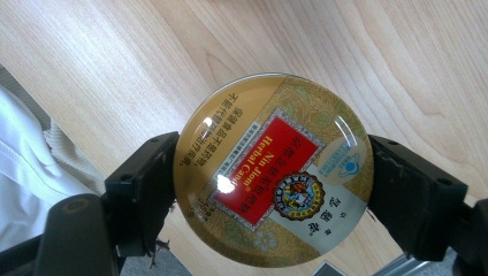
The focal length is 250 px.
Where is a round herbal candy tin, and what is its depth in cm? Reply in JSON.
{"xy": [273, 158], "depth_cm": 8.1}
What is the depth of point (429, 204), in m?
0.064
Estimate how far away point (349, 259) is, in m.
0.229
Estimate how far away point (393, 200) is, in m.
0.077
